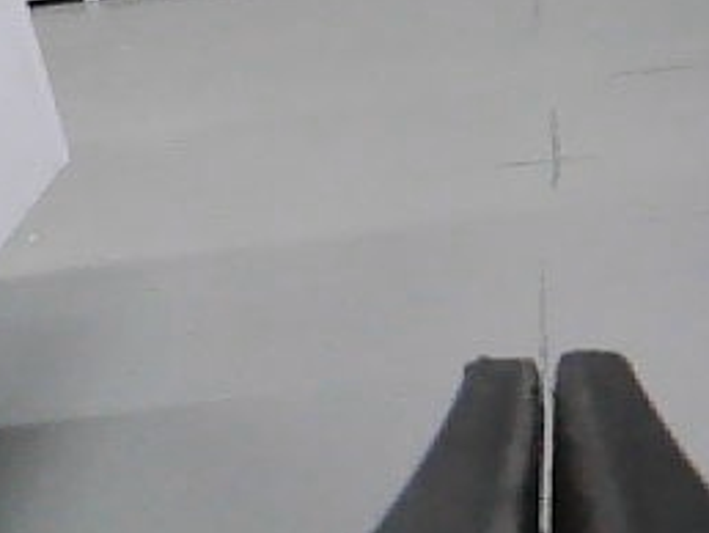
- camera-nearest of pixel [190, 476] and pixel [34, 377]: pixel [190, 476]
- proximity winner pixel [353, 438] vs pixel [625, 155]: pixel [353, 438]
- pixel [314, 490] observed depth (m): 1.77
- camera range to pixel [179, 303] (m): 2.28
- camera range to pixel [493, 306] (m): 2.08
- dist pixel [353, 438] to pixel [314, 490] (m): 0.10
